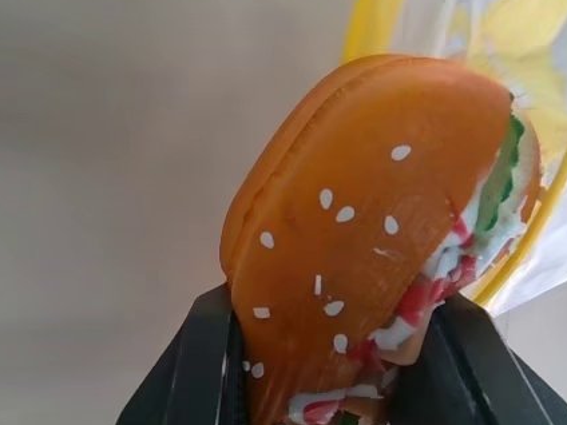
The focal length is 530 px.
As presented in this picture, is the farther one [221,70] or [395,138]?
[221,70]

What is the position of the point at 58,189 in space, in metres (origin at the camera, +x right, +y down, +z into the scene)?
(-0.044, -0.005, 0.102)

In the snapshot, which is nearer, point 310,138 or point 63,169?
point 310,138

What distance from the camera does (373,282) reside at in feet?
0.208

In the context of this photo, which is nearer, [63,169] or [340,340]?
[340,340]

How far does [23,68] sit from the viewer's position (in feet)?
0.317

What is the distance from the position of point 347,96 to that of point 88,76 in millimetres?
62

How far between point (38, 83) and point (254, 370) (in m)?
0.069

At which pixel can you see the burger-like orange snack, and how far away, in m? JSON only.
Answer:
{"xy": [361, 251], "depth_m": 0.063}

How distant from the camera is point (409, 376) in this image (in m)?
0.070

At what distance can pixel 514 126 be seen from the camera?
66mm

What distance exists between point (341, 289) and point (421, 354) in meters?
0.014

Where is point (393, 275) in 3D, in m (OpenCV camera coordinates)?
(0.013, 0.008, 0.063)

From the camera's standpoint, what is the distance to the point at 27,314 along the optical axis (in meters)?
0.098

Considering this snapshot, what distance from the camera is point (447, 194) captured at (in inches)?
2.47

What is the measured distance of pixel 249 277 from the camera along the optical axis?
0.219 feet

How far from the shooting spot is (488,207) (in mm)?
64
